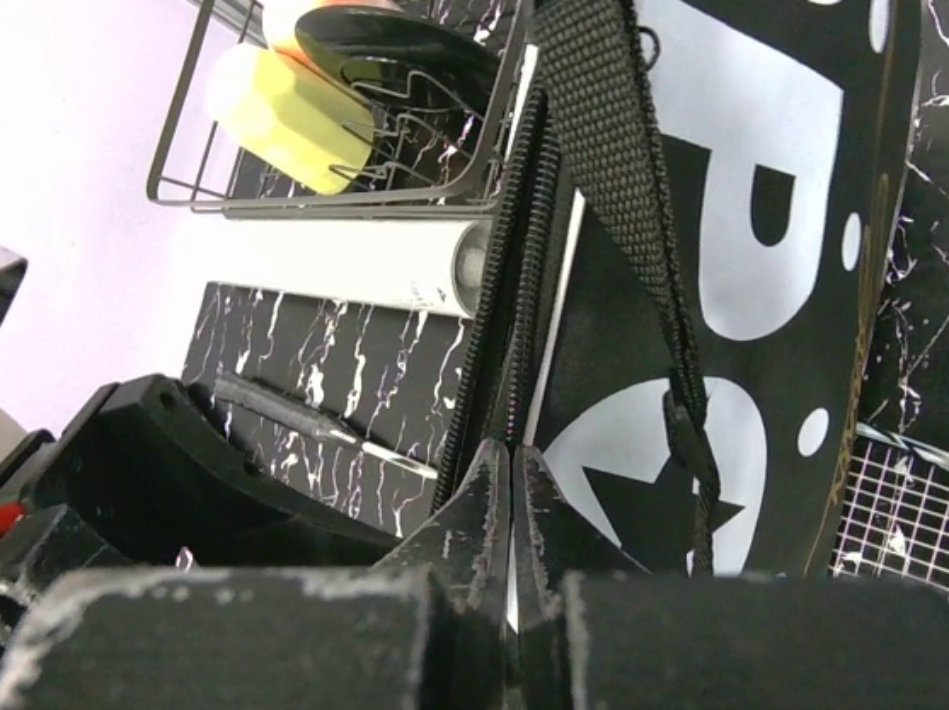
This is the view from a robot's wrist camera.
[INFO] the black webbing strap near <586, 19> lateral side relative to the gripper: right
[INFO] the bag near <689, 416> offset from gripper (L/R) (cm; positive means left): -4.3
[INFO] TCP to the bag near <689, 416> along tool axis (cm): 1.8
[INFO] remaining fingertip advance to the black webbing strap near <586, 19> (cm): 4.0
